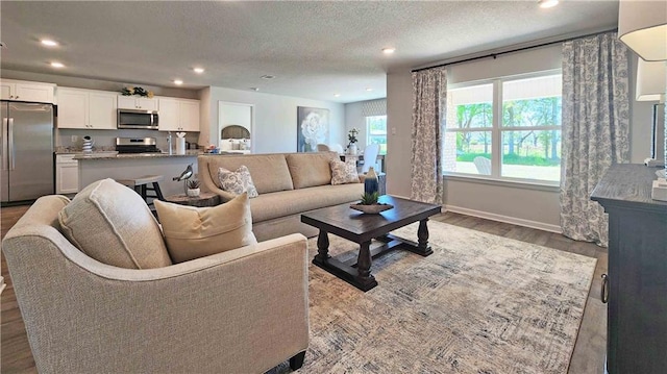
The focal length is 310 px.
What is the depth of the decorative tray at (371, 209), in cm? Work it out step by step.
Edges: (350, 208), (393, 207)
Real size ~ 36.4 cm
Size in the image = sqrt((393 - 350)**2 + (208 - 207)**2) = 43 px
Depth = focal length * real size / size in the image = 310 * 36.4 / 43 = 262.4 cm
